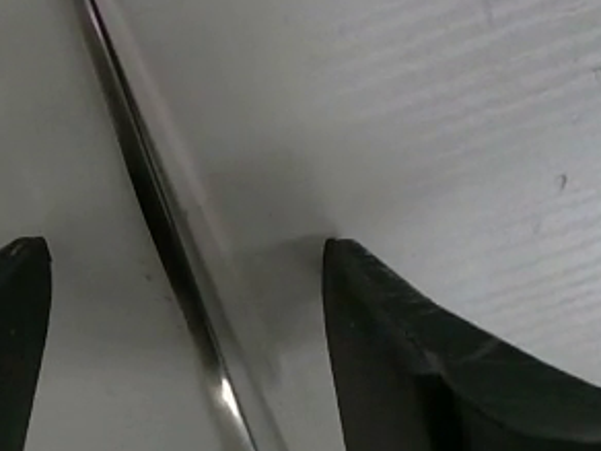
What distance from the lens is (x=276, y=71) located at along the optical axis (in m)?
0.141

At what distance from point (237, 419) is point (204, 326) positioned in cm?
2.2

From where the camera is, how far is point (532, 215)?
0.153 metres

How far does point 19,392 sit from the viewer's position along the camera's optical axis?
0.418ft

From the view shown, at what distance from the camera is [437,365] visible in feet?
0.292

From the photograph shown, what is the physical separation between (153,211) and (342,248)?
0.123ft

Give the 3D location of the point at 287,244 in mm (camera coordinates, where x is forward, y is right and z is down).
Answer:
(153, -3, 3)

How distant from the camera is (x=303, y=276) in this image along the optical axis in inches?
6.13

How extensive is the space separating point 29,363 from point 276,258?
49mm

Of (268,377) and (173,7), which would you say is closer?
(173,7)

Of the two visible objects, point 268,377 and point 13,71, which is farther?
point 268,377

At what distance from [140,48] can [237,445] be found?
83 mm

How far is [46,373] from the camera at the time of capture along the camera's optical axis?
0.160 m

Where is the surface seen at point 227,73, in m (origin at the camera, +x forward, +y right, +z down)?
(0.141, -0.013, -0.027)

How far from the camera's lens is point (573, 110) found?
14.6 centimetres

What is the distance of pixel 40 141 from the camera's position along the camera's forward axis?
0.143 m

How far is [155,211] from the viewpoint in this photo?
0.490 ft

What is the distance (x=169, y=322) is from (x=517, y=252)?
0.067m

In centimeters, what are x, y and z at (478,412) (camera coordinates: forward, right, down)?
(7.2, 1.5, 1.6)

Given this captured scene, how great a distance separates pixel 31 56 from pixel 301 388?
0.271 ft
